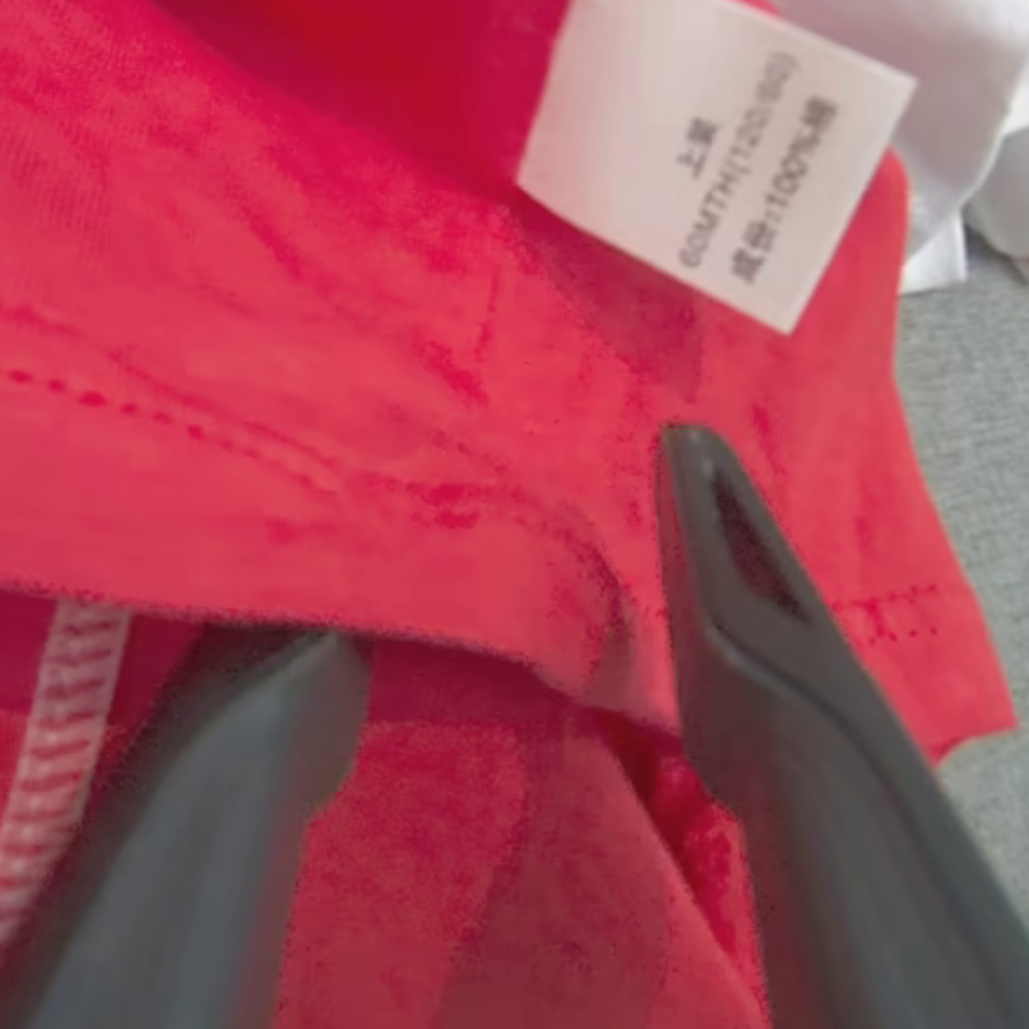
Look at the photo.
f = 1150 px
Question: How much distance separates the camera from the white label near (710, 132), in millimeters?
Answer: 104 millimeters

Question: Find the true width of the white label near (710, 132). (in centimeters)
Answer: 3.1 centimeters

